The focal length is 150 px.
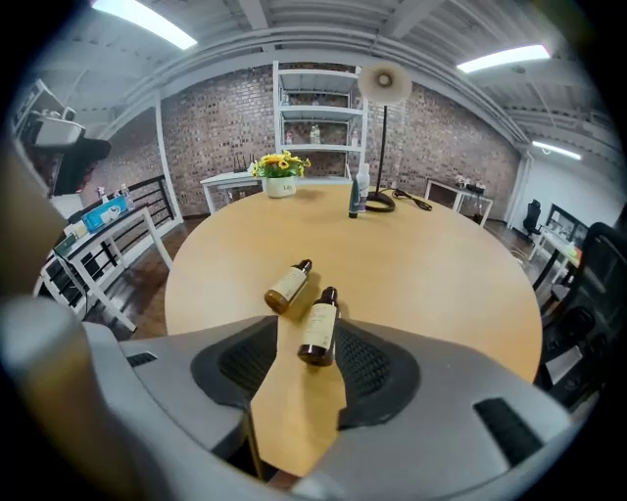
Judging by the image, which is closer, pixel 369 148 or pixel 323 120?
pixel 323 120

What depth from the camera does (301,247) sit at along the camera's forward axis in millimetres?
279

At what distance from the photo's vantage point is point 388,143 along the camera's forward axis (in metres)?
1.915

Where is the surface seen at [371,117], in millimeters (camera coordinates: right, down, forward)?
(930, -1936, 1723)

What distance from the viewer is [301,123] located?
1.775m

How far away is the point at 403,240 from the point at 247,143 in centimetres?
251.1

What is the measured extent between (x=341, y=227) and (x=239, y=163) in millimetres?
2428

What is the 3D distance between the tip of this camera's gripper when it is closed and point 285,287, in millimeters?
56

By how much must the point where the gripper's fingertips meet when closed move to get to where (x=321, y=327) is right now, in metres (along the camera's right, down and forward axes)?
(0.017, 0.019, 0.013)

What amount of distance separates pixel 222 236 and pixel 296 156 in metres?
2.176

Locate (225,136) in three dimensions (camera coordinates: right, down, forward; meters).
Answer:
(-1.316, -1.699, 1.798)

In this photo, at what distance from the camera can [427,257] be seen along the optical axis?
0.794 feet

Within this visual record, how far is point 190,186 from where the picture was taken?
215.4 cm

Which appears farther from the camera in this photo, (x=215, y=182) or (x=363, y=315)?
(x=215, y=182)

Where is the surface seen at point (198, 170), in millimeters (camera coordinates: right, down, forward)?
(-1940, -1296, 2030)

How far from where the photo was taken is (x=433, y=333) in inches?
4.91

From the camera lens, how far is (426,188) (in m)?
2.249

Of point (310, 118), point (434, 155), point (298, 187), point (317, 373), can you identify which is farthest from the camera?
point (434, 155)

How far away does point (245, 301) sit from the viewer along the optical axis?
173 mm

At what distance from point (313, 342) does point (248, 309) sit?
0.314ft

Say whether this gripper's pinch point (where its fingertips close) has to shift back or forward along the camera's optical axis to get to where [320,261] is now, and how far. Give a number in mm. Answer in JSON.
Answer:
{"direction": "forward", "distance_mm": 135}

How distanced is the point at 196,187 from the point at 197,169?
1.059 ft

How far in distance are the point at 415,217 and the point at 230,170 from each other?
2.607m

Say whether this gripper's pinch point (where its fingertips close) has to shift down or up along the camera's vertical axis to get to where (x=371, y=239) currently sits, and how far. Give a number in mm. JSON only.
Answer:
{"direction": "up", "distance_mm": 66}

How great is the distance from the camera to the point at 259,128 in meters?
1.787

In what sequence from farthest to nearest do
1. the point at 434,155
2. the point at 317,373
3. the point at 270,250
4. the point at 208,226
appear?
1. the point at 434,155
2. the point at 208,226
3. the point at 270,250
4. the point at 317,373

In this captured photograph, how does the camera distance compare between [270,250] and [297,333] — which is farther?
[270,250]
